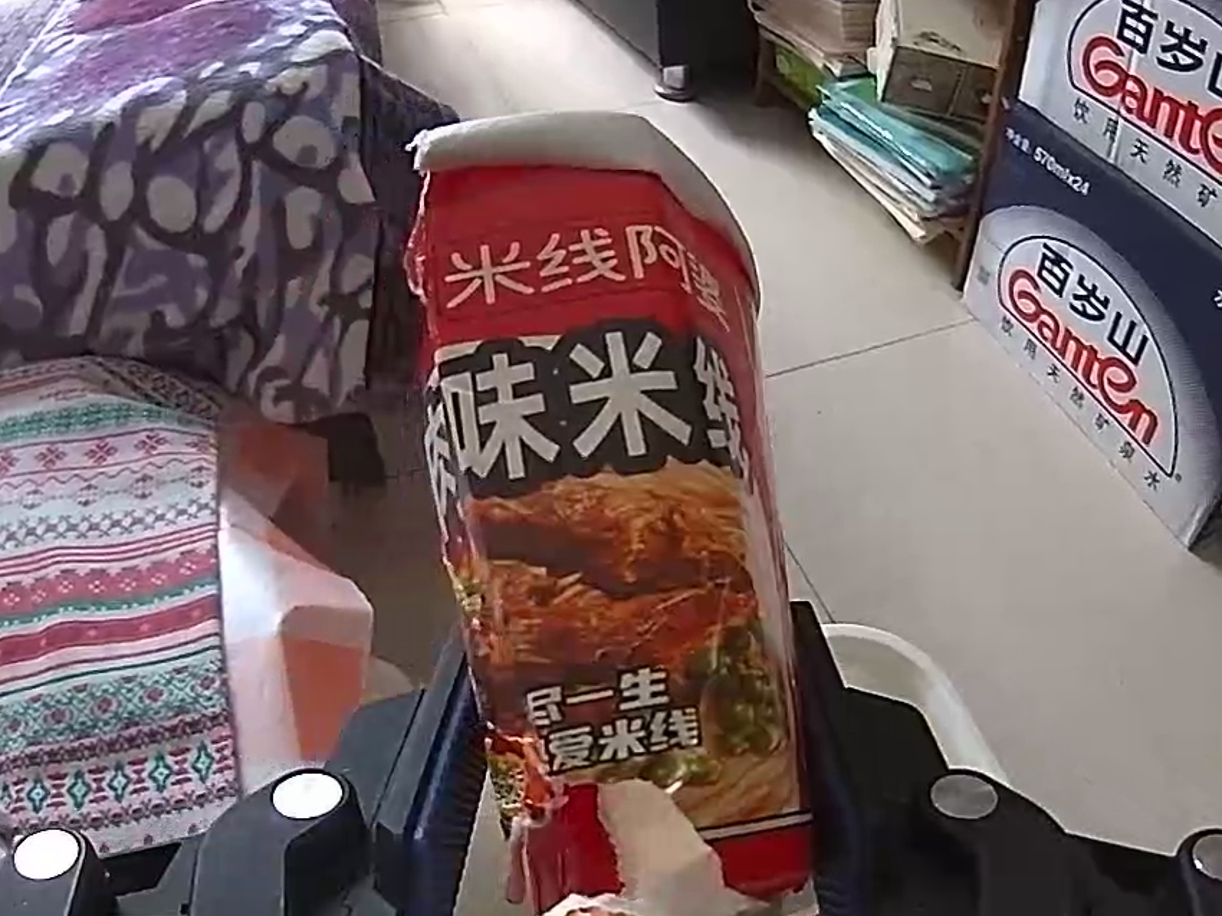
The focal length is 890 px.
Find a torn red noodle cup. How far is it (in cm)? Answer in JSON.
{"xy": [611, 481], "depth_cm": 8.6}
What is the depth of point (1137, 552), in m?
0.650
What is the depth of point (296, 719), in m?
0.288
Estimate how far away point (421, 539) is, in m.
0.671
